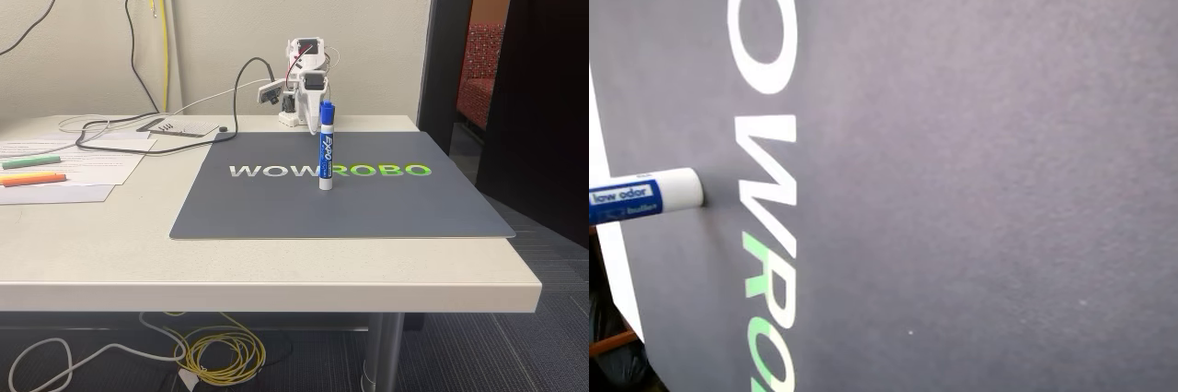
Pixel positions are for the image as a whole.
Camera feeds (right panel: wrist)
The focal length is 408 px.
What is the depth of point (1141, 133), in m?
0.066
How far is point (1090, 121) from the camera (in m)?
0.071
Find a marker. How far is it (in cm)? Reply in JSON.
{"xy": [623, 202], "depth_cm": 16.5}
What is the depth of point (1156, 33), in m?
0.061
